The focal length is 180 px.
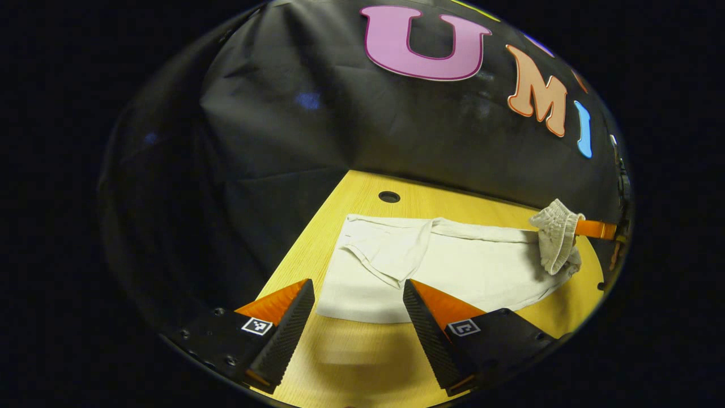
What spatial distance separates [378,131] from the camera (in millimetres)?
380

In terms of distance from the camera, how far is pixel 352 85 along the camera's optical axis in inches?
12.65

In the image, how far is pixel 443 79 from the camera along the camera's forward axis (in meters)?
0.267

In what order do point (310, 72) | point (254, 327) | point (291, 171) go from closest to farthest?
point (254, 327) < point (310, 72) < point (291, 171)

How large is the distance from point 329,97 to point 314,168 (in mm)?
211

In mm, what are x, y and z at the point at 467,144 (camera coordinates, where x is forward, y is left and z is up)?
(357, -251, 170)

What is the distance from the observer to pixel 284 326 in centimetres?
7.2

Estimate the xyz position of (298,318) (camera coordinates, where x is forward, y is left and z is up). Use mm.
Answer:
(93, 42, -83)

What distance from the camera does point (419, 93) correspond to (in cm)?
30.3

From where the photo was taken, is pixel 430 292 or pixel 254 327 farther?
pixel 430 292

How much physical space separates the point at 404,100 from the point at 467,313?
16.35 inches

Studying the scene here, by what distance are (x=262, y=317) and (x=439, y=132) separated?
452 millimetres

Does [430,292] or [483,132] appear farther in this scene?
[483,132]

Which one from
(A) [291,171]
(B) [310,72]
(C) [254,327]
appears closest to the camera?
(C) [254,327]

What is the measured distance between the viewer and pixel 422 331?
3.23 inches

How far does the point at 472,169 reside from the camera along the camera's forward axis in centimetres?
39.4

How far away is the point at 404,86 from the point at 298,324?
1.491 feet

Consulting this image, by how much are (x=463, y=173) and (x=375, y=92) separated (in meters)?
0.309

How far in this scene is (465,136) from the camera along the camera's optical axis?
345mm

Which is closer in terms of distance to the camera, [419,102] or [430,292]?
[430,292]

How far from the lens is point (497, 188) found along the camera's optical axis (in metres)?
0.405

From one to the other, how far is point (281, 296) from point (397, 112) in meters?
0.411

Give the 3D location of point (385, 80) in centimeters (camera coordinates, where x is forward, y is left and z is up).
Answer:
(30.2, -5.2, 31.2)
